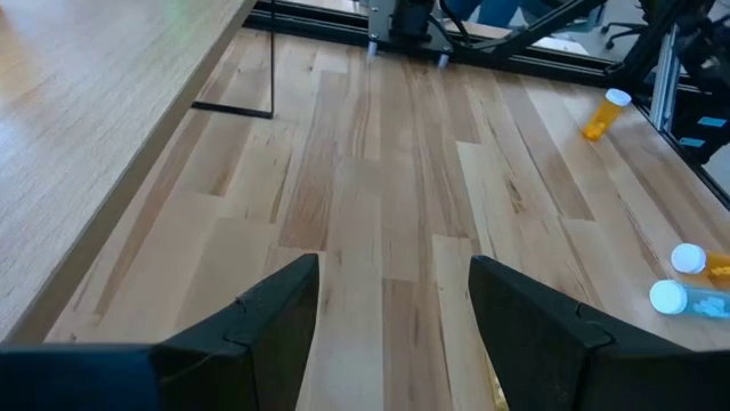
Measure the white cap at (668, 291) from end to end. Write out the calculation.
Physical span ≈ 2.6 cm
Opposite edges: (668, 280), (668, 313)
Apparent span = 313 - 280 = 33 px
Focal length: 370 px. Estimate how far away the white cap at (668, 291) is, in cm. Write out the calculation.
Distance from the camera = focal length * physical span / apparent span = 370 * 2.6 / 33 = 29.2 cm
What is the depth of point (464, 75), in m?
0.535
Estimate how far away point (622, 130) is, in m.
0.502
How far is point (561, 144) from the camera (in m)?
0.451
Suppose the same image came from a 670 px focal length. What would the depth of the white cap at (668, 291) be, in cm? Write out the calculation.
Distance from the camera = focal length * physical span / apparent span = 670 * 2.6 / 33 = 52.8 cm
